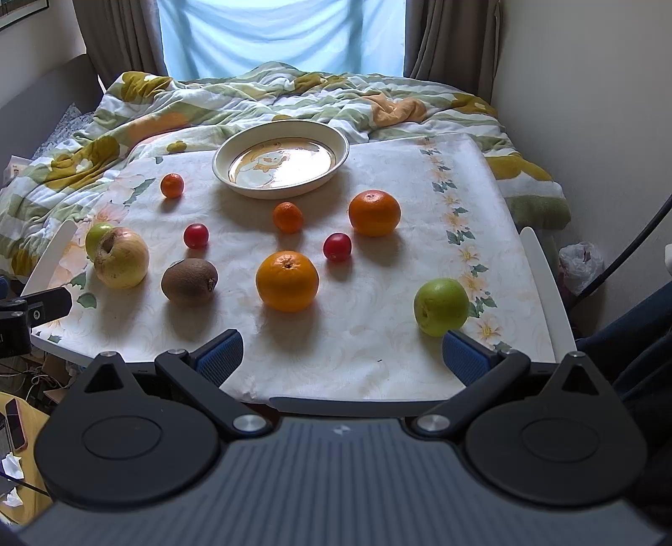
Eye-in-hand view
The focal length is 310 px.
(1) Where would you grab the green apple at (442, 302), its right or left side, to pull it in toward the middle of the image?
Solution: Left.
(2) Which side edge, left or right, could the green apple reach with the shorter sideways trip?
Solution: Right.
